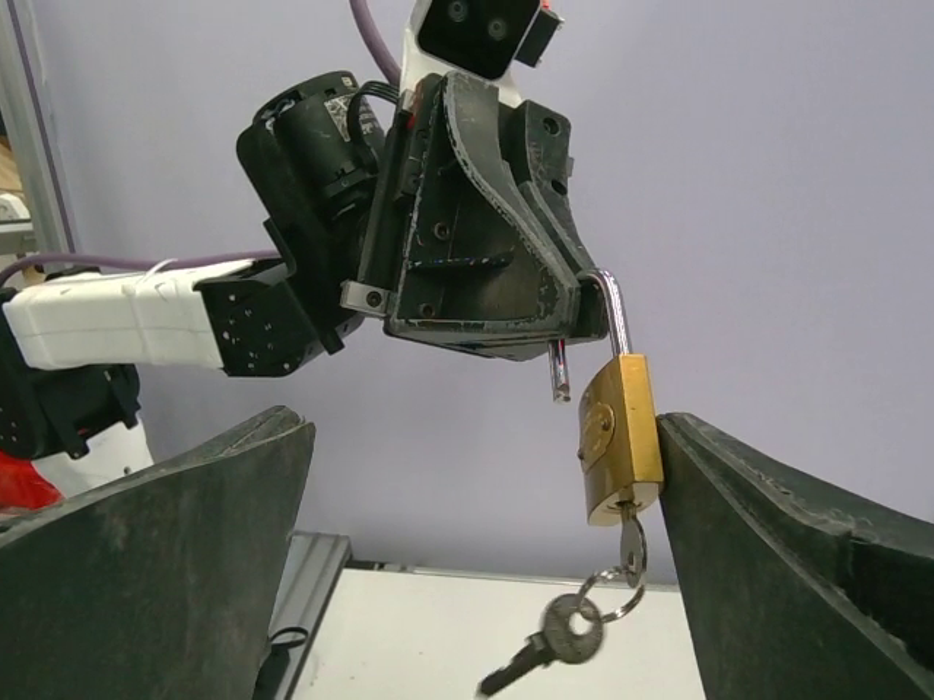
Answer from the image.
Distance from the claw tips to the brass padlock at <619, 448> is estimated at 33 mm.
